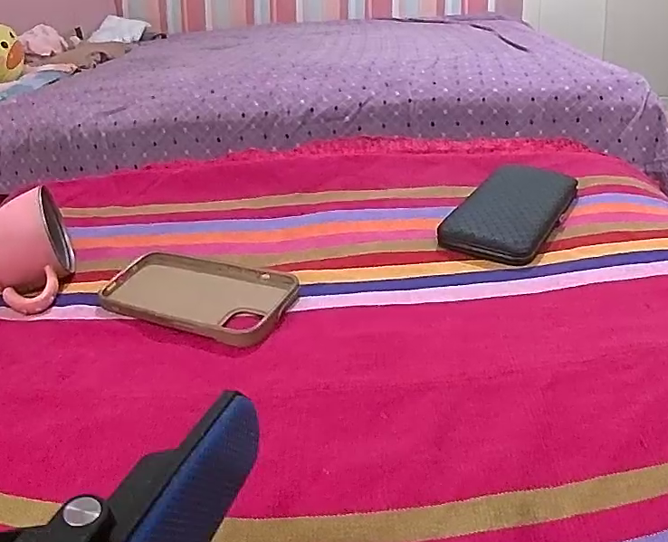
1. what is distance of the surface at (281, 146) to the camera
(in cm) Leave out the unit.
113.8
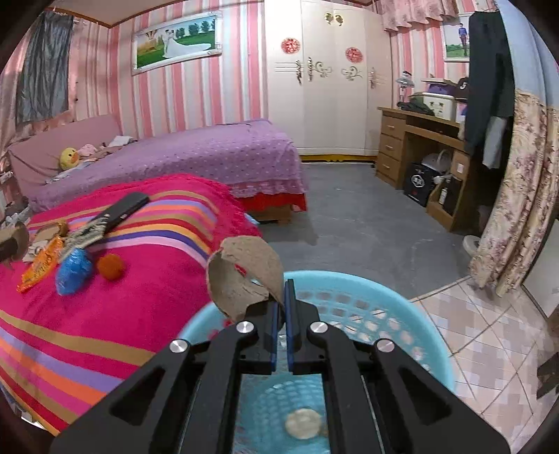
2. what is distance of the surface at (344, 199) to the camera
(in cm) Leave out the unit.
156.1
